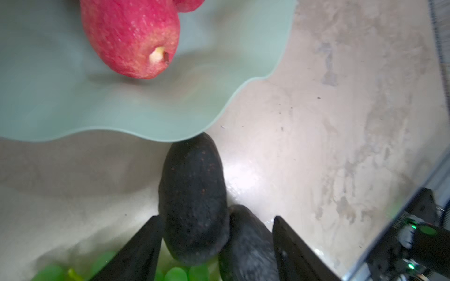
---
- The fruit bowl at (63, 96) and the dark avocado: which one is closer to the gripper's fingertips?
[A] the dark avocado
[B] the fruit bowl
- A
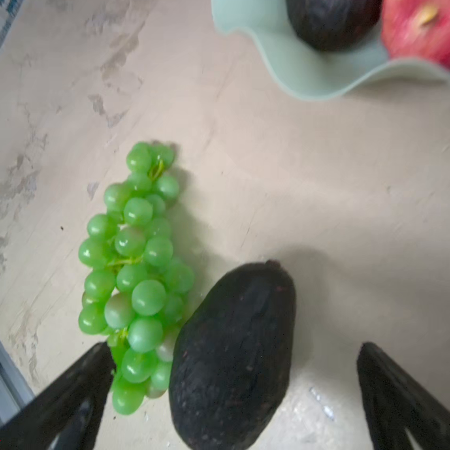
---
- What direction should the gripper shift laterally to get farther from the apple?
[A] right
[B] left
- B
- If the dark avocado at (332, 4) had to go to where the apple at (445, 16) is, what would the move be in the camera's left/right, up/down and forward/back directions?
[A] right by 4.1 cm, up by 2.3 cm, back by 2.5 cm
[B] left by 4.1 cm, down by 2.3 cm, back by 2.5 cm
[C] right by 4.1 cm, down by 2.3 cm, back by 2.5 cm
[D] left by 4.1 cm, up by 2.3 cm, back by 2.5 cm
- C
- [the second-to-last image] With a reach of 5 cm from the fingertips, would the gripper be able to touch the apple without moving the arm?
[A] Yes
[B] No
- B
